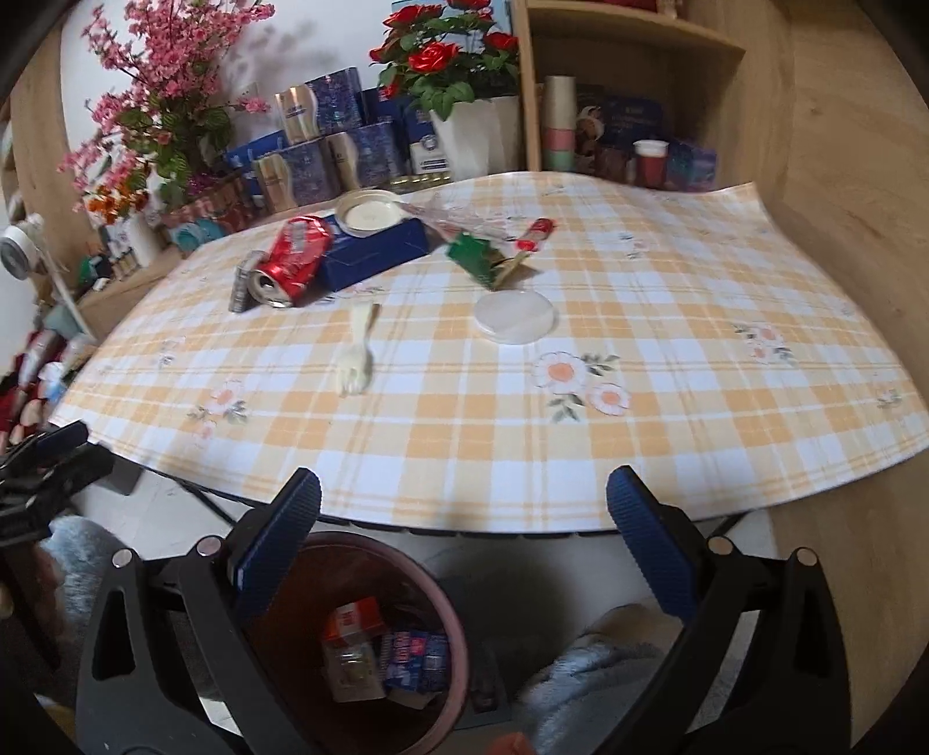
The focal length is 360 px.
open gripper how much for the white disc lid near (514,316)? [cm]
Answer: approximately 6.6 centimeters
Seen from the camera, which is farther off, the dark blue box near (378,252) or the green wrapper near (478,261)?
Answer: the dark blue box
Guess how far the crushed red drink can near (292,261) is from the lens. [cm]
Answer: approximately 30.8 centimeters
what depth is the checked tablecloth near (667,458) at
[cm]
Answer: approximately 17.5 centimeters
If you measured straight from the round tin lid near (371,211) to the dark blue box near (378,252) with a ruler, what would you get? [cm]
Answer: approximately 11.8 centimeters
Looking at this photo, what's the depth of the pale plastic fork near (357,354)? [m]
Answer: approximately 0.268 meters
